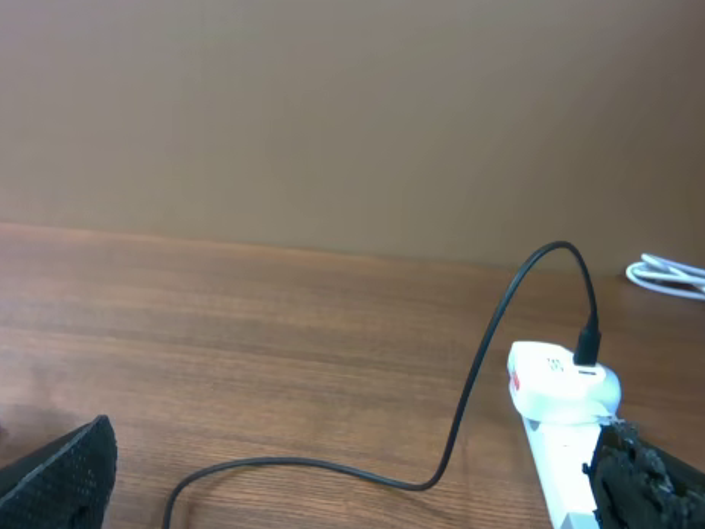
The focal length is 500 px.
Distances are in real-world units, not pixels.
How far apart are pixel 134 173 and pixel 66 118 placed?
10.0 cm

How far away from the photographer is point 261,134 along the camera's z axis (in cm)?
59.2

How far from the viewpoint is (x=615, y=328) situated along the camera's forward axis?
514 mm

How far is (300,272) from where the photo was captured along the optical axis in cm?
58.7

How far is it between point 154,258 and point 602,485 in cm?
57.7

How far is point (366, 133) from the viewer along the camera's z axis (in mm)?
582

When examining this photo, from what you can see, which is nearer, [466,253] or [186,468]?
[186,468]

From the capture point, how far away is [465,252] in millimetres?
638

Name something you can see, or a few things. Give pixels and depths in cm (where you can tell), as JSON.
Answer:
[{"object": "socket", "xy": [565, 394], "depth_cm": 32.9}, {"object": "cable", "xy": [460, 407]}]

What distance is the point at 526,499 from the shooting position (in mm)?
310

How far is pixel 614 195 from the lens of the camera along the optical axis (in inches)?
23.39

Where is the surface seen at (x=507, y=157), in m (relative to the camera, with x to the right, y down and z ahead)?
(0.184, -0.126, 0.584)

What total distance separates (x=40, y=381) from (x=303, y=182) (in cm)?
35.3

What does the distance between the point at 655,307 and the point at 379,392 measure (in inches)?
14.61

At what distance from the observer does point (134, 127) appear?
597 mm

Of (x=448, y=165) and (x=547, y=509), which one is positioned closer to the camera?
(x=547, y=509)

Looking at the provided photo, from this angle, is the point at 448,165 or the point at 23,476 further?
the point at 448,165

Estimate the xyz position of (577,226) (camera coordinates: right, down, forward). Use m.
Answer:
(0.281, -0.048, 0.613)
